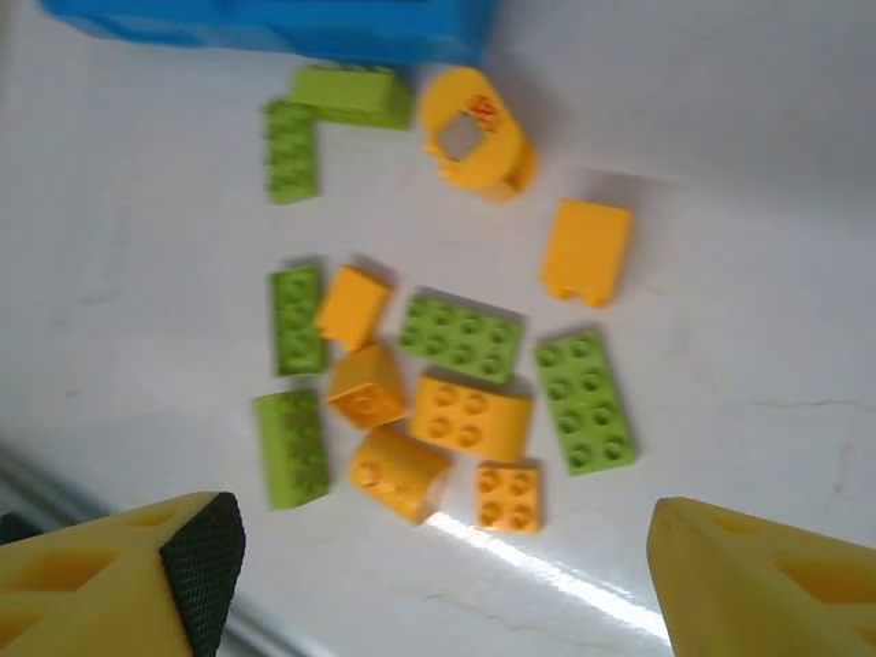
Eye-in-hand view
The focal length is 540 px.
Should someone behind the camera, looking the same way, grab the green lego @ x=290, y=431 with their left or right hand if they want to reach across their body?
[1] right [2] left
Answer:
1
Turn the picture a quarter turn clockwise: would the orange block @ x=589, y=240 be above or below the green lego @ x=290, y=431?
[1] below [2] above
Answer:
1
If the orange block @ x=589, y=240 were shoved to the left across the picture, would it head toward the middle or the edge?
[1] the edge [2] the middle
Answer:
2
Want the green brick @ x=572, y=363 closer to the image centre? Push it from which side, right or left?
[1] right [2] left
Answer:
1
